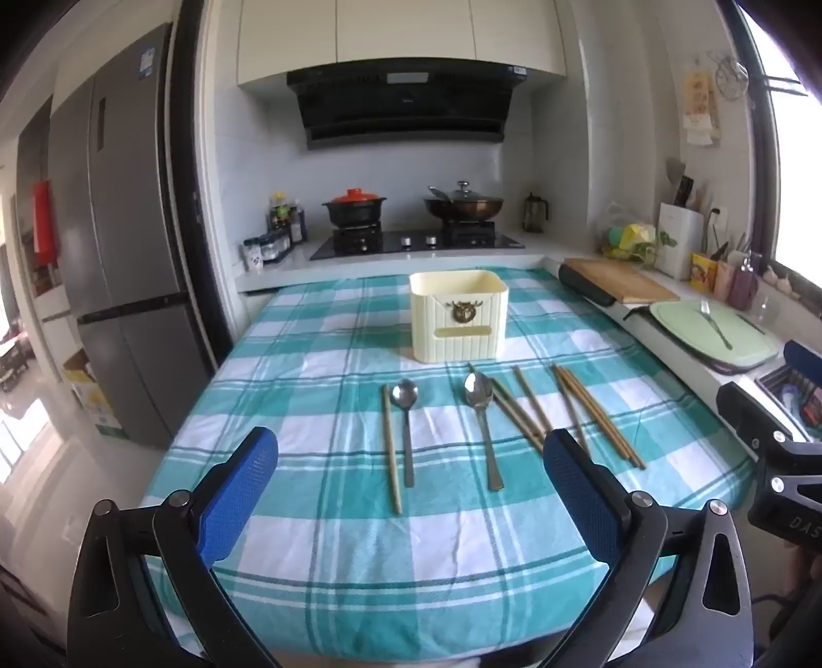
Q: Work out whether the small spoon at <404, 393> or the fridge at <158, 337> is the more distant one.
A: fridge
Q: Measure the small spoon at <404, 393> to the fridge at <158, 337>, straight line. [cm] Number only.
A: 105.7
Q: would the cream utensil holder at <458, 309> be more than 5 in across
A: yes
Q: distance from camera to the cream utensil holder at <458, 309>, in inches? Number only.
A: 19.6
